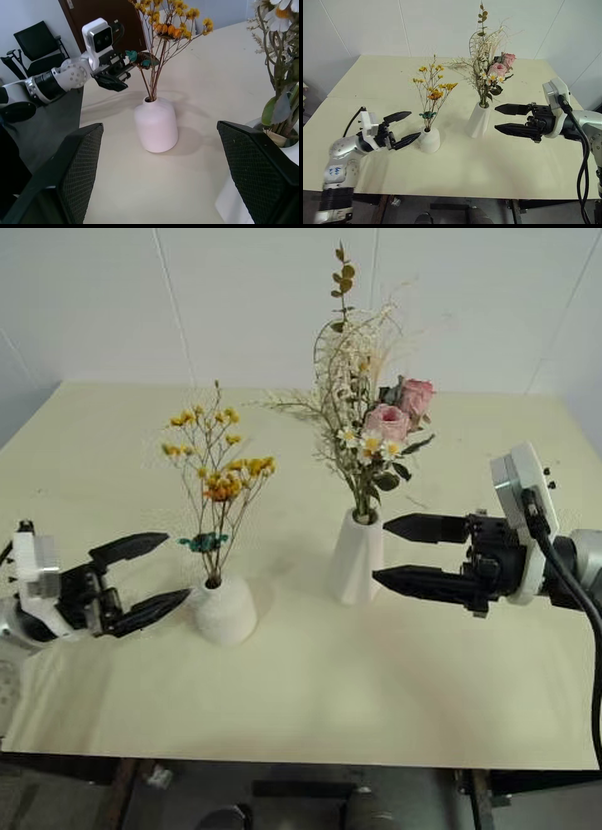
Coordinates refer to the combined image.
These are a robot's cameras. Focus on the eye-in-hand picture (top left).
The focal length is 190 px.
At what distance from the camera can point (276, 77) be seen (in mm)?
132

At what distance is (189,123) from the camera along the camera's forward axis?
397 millimetres

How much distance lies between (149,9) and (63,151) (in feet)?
0.71

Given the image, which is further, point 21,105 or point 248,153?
point 21,105

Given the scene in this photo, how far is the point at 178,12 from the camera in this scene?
0.23 metres

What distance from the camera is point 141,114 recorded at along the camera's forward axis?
313mm

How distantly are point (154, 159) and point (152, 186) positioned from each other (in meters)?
0.05

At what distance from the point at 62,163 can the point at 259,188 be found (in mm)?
71

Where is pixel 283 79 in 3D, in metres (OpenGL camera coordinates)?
(0.103, 0.024, -0.136)

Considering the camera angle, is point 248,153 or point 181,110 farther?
point 181,110

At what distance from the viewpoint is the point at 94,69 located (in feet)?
1.23

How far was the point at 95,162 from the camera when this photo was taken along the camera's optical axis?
0.09 meters

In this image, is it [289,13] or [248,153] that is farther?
[289,13]

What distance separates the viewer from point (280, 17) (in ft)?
0.38

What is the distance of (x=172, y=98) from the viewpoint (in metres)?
0.48

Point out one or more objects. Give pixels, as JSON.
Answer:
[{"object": "black chair", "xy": [32, 39]}]

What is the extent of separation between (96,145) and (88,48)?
30.9 cm

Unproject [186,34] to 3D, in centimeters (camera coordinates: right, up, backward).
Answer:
(4.9, 9.6, -22.8)
